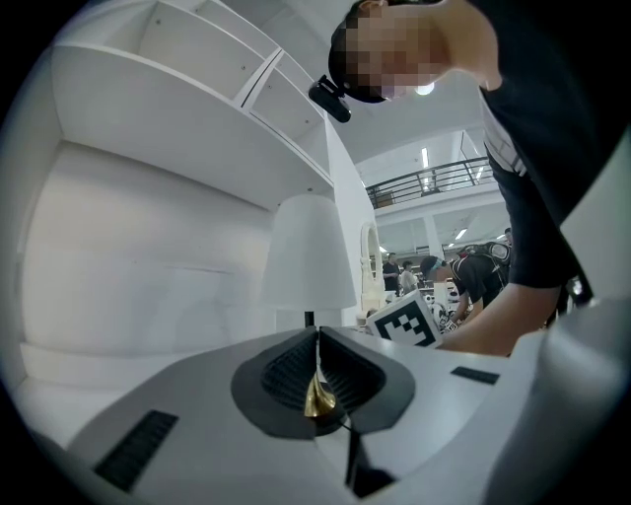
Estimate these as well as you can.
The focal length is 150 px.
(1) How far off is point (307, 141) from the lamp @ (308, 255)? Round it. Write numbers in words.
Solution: Fifty-five centimetres
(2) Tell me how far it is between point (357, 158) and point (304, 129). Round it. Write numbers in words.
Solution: Four hundred seventy-five centimetres
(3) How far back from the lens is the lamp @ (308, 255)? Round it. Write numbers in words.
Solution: Nineteen centimetres
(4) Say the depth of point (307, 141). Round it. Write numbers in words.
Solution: Fifty-one centimetres
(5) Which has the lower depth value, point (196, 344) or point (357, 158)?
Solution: Point (196, 344)
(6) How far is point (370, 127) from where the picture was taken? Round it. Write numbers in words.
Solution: Three hundred sixty-six centimetres
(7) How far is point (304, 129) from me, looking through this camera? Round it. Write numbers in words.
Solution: Forty-seven centimetres
